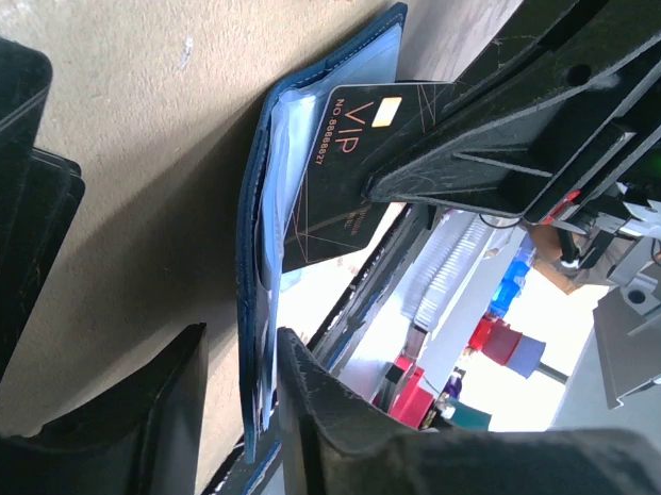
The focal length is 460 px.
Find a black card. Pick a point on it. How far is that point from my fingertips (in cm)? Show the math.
Where the fingertips would meet: at (239, 335), depth: about 14.8 cm
Black card: at (372, 112), depth: about 15.5 cm
Ahead = object depth - fingertip depth = 15.5 - 14.8 = 0.7 cm
Right of the fingertips: about 4.4 cm
Down from the fingertips: about -7.4 cm
Distance = sqrt(ahead^2 + right^2 + down^2) = sqrt(0.7^2 + 4.4^2 + (-7.4)^2) = 8.6 cm
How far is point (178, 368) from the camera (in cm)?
10.1
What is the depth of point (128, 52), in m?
0.091
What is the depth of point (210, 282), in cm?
16.3
